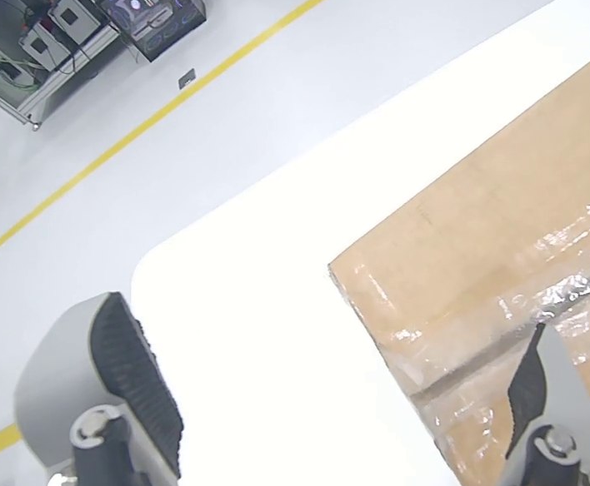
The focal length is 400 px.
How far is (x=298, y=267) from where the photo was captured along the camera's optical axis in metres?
0.511

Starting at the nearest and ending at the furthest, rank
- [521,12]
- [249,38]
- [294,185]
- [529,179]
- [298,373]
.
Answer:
1. [529,179]
2. [298,373]
3. [294,185]
4. [521,12]
5. [249,38]

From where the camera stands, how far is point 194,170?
1875 millimetres

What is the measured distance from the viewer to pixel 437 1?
1621 mm

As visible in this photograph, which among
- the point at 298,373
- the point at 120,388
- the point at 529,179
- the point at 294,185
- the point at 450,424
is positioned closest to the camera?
the point at 120,388

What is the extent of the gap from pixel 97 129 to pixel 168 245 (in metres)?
2.275

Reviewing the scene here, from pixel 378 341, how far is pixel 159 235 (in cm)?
166.0

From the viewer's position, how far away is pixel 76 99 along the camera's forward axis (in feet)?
9.975

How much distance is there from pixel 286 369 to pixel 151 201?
1655mm

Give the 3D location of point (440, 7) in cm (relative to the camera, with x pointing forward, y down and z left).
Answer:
(159.7, -90.3, -55.9)

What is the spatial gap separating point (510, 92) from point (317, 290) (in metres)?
0.326

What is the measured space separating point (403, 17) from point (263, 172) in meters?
0.837

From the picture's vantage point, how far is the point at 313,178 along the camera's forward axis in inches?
22.67

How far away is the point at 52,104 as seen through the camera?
3.240 m

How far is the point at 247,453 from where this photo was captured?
1.370 feet

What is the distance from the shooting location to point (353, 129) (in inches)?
22.84

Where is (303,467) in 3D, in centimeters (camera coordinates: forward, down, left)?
(37.8, 22.9, -0.7)

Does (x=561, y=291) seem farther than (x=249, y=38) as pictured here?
No

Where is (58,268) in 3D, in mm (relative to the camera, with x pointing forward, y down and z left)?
(2071, 129, 1181)

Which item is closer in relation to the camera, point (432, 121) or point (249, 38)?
point (432, 121)

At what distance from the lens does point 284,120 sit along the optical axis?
1.724 meters

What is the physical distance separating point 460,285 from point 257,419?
307 millimetres

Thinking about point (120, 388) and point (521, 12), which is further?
point (521, 12)
